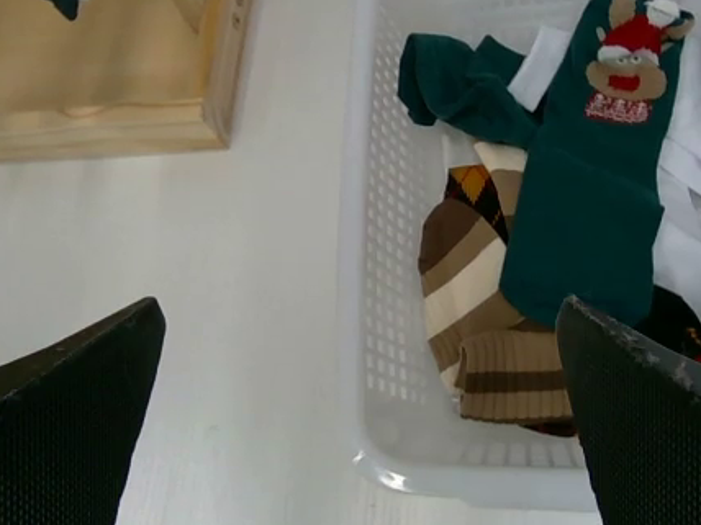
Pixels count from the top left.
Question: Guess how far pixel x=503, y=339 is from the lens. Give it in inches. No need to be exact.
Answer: 14 inches

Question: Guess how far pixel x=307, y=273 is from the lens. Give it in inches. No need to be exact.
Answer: 18 inches

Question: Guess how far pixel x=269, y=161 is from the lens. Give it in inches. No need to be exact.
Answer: 20 inches

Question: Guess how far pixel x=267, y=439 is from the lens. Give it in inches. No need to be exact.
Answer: 17 inches

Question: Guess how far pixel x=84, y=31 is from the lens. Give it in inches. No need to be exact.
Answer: 23 inches

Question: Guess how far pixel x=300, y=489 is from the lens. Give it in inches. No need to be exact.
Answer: 16 inches

